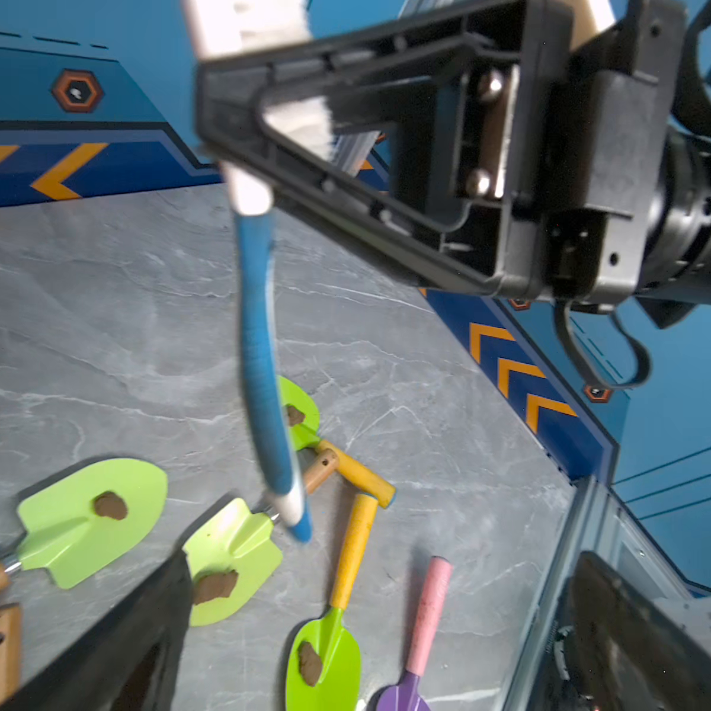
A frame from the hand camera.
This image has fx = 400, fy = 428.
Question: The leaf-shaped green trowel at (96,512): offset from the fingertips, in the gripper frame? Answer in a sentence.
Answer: Move 23.4 centimeters left, 16.8 centimeters down and 17.0 centimeters forward.

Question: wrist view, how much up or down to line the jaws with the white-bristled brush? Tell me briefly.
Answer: Approximately 10.8 centimeters up.

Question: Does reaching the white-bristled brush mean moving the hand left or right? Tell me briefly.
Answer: Looks like left.

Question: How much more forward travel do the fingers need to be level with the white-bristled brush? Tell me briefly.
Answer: Close to 4.5 centimeters.

